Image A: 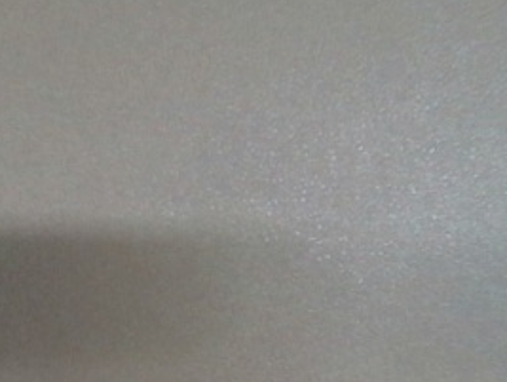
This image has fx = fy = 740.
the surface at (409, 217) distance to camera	0.171 metres
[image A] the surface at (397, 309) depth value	0.170 metres
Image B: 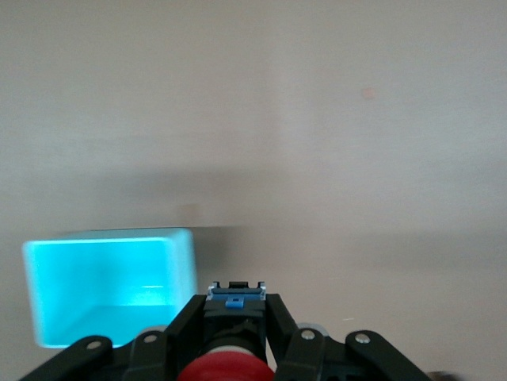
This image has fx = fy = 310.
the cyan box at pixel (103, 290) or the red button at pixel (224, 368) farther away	the cyan box
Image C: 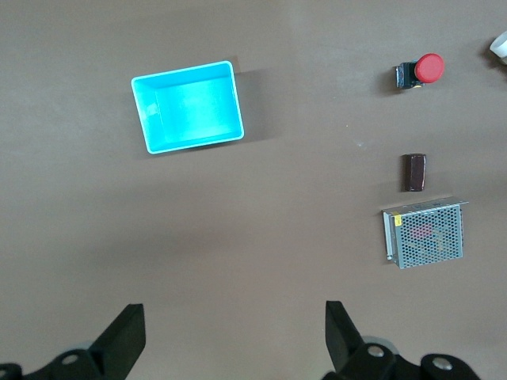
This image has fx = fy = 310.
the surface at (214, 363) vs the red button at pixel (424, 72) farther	the surface at (214, 363)
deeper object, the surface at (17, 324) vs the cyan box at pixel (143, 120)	the surface at (17, 324)
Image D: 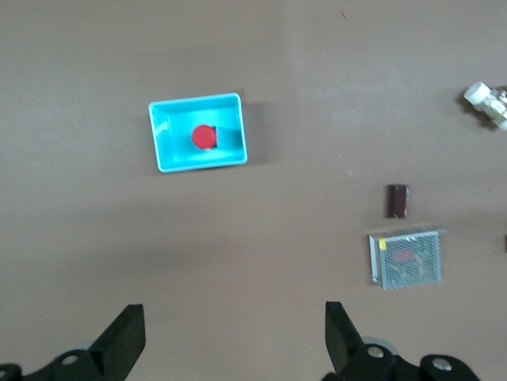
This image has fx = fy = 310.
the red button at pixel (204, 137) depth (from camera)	0.479 metres
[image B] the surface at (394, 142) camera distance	0.314 metres
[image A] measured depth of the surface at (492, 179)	0.174 metres
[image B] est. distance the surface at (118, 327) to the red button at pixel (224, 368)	0.284 metres
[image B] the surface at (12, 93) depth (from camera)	0.346 metres
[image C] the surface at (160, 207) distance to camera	0.538 metres
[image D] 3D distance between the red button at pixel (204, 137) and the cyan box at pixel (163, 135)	0.085 metres
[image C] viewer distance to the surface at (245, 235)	0.549 metres
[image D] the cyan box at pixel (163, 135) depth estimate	0.518 metres
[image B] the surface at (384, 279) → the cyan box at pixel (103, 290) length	0.322 metres
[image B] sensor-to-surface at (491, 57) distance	0.296 metres
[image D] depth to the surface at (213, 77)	0.540 metres
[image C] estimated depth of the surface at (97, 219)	0.543 metres
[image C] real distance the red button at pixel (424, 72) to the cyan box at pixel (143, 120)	0.397 metres
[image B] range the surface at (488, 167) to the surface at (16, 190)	0.522 metres
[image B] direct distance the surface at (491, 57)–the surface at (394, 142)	0.118 metres
